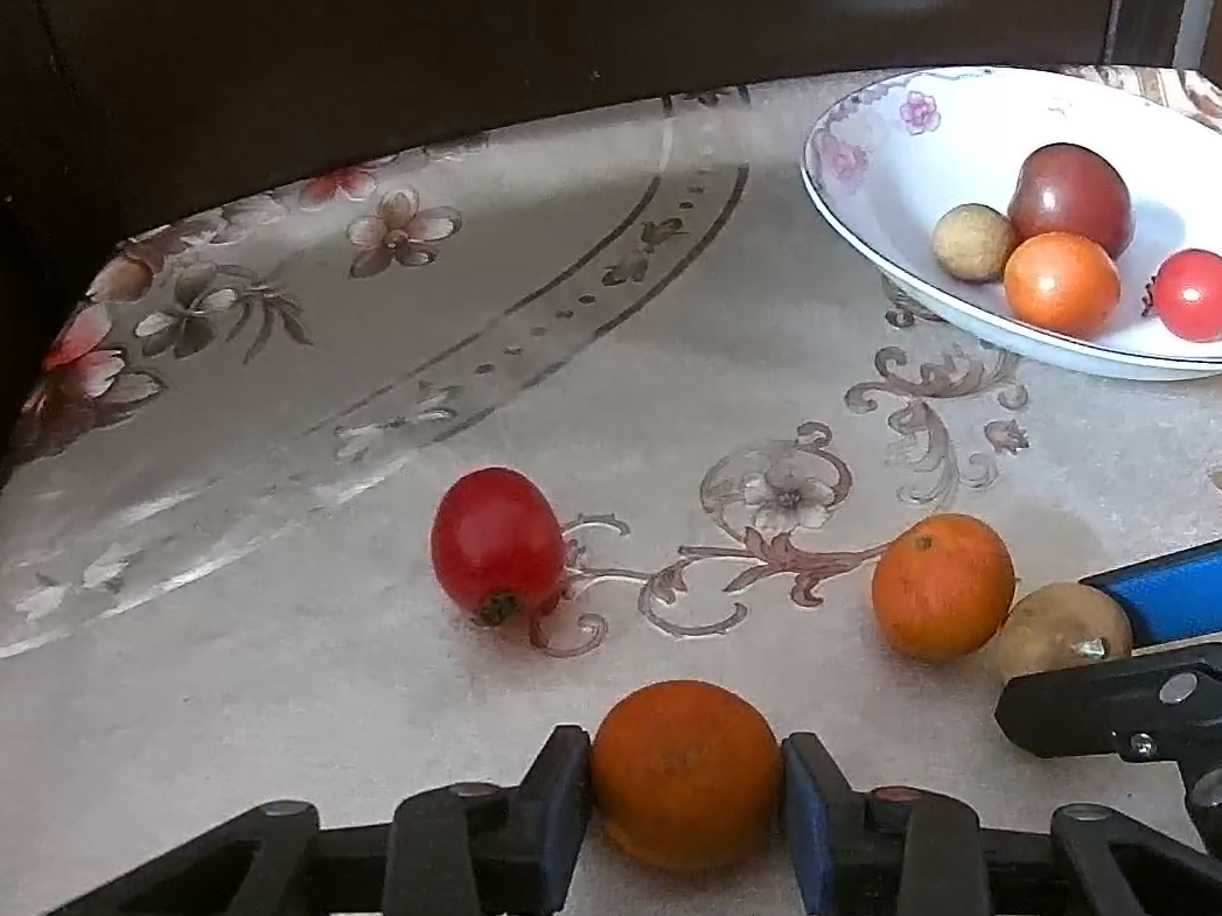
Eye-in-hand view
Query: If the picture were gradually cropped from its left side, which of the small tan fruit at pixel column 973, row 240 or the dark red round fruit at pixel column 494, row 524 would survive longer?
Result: the small tan fruit
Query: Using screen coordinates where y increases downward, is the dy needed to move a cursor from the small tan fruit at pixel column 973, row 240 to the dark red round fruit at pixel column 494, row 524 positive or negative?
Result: positive
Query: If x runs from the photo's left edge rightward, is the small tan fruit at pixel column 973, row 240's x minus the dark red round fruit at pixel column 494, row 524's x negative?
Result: no
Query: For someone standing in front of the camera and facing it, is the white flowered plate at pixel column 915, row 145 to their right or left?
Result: left
